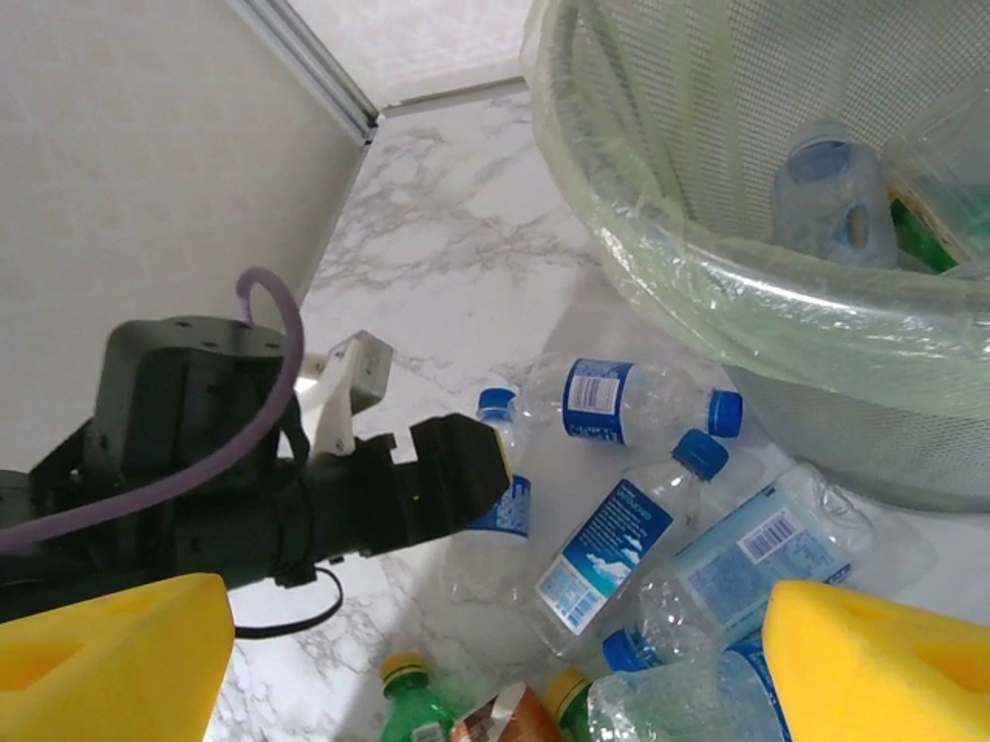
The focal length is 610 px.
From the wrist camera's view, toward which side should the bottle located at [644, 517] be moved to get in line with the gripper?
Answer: Left.
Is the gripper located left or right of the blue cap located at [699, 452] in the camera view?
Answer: Left.
